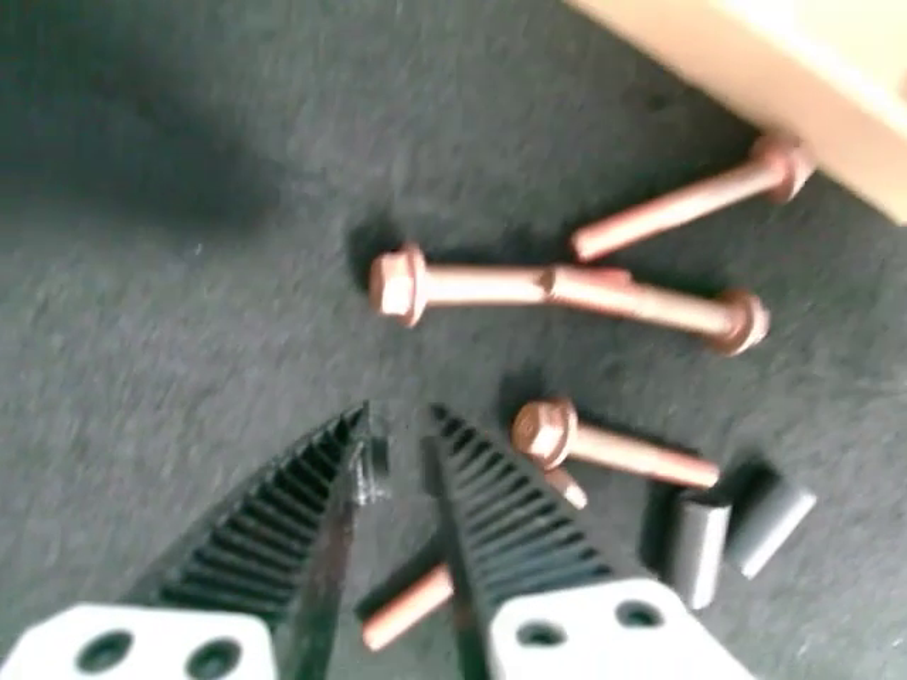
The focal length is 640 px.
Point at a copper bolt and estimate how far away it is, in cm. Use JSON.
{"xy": [780, 166], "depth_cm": 18.6}
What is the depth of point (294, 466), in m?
0.109
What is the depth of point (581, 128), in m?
0.174
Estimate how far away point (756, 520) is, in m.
0.201
